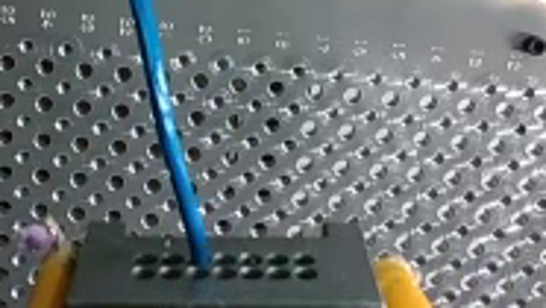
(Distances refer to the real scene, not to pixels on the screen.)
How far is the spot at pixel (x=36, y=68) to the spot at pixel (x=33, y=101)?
My estimate is 1.7 cm.
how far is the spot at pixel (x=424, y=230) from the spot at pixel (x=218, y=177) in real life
They're about 11.7 cm apart.
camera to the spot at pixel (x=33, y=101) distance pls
It's about 45.1 cm away.
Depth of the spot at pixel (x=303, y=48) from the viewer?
About 45.3 cm.
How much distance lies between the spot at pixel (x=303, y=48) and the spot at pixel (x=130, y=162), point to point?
Around 10.9 cm.
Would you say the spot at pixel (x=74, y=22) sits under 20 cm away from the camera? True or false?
False
